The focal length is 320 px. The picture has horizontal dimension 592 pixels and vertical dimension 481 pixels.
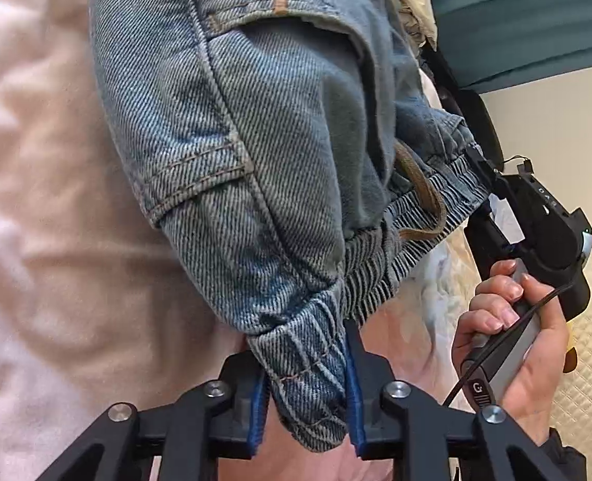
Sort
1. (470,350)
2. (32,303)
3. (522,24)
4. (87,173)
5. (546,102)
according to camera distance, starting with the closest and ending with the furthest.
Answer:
(32,303), (87,173), (470,350), (522,24), (546,102)

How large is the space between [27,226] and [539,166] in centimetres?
187.3

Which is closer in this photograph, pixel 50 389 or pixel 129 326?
pixel 50 389

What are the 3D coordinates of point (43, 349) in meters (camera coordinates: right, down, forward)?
(-0.087, 0.036, 0.079)

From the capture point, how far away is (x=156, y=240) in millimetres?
118

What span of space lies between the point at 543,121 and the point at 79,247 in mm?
2042

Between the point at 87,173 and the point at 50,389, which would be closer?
the point at 50,389

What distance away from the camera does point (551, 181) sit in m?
1.234

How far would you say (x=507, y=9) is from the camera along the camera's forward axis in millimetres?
1010

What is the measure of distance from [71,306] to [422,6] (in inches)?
47.74

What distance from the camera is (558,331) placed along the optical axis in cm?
17.7

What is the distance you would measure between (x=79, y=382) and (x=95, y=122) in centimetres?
9.9

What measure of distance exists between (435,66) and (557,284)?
5.763 feet

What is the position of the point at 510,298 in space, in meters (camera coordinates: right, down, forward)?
(0.170, 0.045, 0.209)

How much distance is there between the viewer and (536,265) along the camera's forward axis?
0.211m

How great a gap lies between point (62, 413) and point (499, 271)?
303 mm

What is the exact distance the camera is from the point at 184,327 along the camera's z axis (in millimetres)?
124

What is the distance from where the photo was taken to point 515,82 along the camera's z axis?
4.745 ft

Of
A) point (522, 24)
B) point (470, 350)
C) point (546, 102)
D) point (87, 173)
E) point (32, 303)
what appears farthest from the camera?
point (546, 102)

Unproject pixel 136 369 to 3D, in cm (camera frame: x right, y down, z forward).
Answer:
(-6.2, 5.0, 10.6)

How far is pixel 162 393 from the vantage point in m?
0.112

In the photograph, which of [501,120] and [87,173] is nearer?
[87,173]

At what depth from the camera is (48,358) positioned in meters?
0.080
